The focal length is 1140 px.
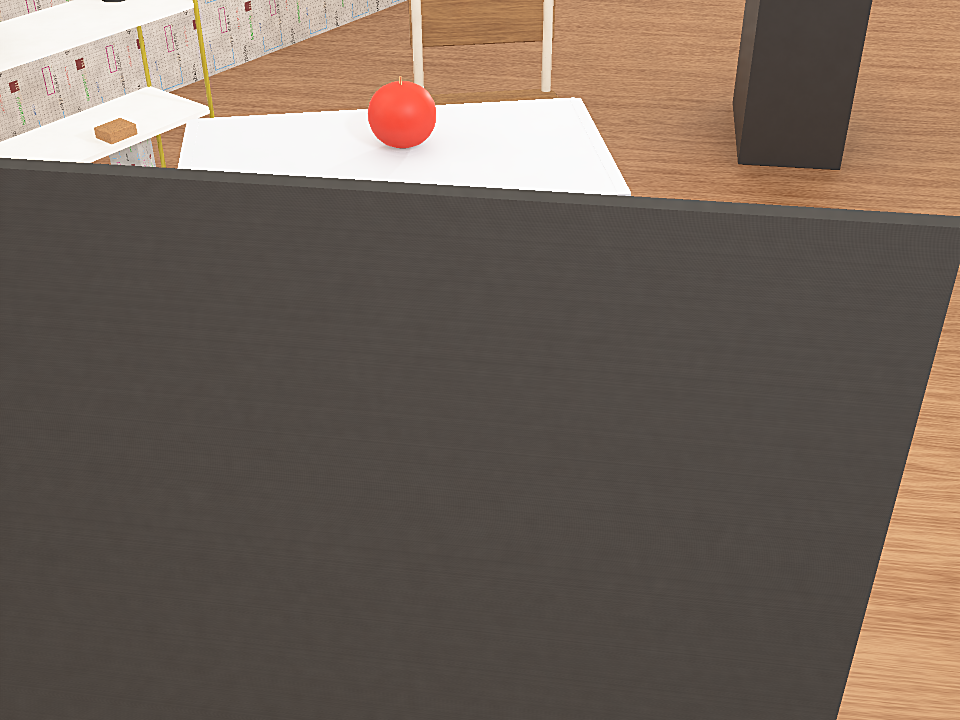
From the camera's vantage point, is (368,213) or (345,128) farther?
(345,128)

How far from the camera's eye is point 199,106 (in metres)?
2.613

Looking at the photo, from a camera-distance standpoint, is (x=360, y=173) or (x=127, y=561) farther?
(x=360, y=173)

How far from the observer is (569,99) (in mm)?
1516

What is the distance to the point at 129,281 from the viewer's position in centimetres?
103.3

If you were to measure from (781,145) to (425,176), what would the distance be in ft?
9.624

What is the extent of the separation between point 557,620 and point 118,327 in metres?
0.536

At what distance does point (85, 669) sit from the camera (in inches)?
53.93

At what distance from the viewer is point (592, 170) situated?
1.339m

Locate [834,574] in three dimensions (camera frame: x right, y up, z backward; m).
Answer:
(0.344, -0.208, -1.109)

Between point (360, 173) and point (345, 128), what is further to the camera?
point (345, 128)

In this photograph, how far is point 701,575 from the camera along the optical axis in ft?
3.726

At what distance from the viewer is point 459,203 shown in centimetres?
93.9

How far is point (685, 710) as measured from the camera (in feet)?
4.114

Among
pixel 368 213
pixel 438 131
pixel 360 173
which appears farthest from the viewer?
pixel 438 131

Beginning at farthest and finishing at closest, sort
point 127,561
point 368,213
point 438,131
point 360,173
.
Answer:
point 438,131 → point 360,173 → point 127,561 → point 368,213

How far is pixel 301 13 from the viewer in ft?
16.638

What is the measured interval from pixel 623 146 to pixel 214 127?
9.553ft

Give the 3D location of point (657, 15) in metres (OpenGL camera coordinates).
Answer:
(0.838, 1.626, -5.392)

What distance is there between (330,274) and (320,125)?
0.511 meters

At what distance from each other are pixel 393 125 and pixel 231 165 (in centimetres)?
19.9

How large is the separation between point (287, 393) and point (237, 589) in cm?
28.8

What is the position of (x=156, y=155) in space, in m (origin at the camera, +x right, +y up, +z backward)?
(-1.174, 0.742, -4.143)
